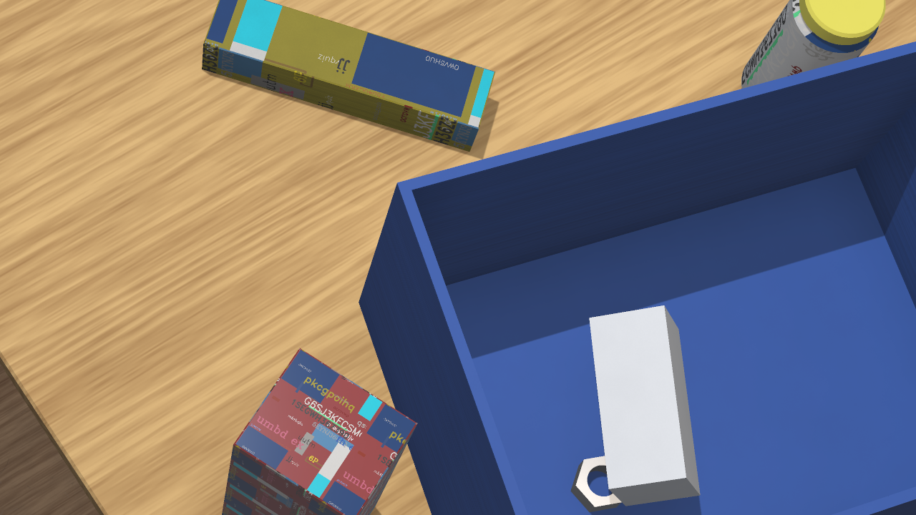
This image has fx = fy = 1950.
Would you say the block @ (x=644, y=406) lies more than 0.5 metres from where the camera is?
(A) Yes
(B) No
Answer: A
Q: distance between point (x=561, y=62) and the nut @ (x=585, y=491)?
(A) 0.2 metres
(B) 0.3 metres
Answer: B
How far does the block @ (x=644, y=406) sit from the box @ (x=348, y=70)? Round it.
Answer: 0.3 metres.
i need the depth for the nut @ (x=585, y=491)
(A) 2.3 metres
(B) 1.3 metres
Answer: B
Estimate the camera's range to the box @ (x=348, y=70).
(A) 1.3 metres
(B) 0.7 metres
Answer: A
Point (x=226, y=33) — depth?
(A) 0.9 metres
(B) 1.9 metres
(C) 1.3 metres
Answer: C
